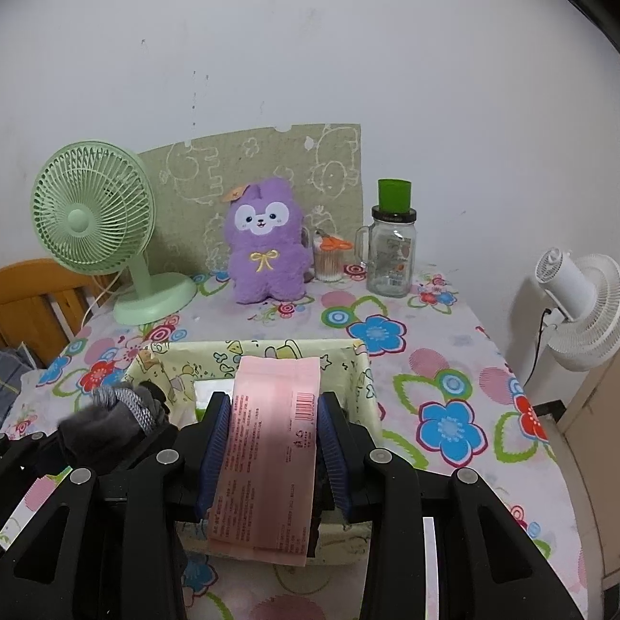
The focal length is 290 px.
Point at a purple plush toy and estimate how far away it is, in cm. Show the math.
Location: (266, 248)
Edge pixels: (226, 244), (302, 237)
Apparent size = √((302 - 226)² + (244 - 237)²) = 76 px
Physical size ≈ 12.8 cm
Depth = focal length · physical size / apparent size = 290 · 12.8 / 76 = 48.8 cm
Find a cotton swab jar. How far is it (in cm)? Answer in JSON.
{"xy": [328, 263], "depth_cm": 50.0}
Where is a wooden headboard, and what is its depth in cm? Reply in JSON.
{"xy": [23, 305], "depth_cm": 67.2}
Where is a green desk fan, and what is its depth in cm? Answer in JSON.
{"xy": [95, 224], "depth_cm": 33.6}
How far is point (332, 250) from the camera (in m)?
0.451
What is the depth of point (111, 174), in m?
0.310
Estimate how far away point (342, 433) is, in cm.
9.0
